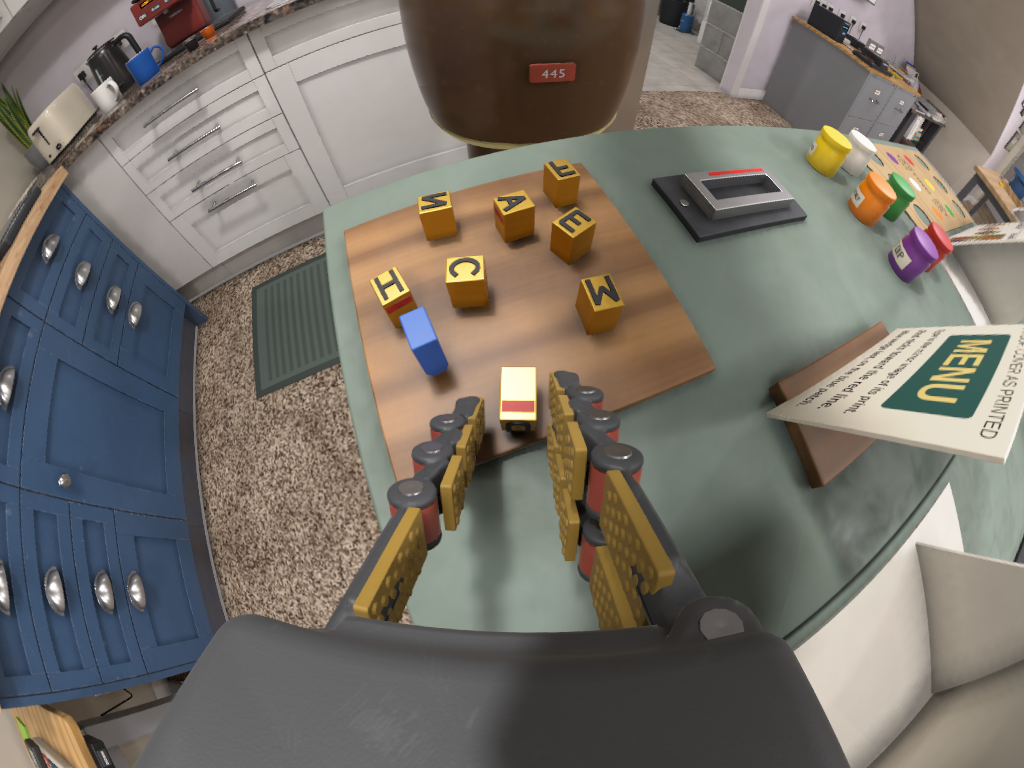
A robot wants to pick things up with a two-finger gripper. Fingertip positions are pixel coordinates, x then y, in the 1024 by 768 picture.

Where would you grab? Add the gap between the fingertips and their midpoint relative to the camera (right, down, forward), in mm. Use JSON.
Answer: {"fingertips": [[433, 291], [505, 288]], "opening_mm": 44, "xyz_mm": [-26, -57, 228]}

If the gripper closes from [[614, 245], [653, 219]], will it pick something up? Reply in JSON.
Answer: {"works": false, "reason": "misses"}

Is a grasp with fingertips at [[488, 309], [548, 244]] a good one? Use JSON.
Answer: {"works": false, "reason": "finger_hits_object"}

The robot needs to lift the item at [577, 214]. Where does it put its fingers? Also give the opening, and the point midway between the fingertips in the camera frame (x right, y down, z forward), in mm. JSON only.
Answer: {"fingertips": [[532, 259], [603, 228]], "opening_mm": 57, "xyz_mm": [38, -92, 239]}

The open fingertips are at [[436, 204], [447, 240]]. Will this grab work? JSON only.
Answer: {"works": true}

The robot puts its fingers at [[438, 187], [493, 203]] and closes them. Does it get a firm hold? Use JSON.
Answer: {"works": false, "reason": "misses"}

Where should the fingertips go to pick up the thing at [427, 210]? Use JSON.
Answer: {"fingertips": [[409, 229], [469, 216]]}

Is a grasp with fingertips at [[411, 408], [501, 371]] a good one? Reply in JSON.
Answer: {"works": false, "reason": "slips"}

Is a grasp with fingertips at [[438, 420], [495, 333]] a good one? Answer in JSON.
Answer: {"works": false, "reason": "slips"}

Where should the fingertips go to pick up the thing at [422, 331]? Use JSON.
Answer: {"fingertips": [[400, 365], [459, 339]]}

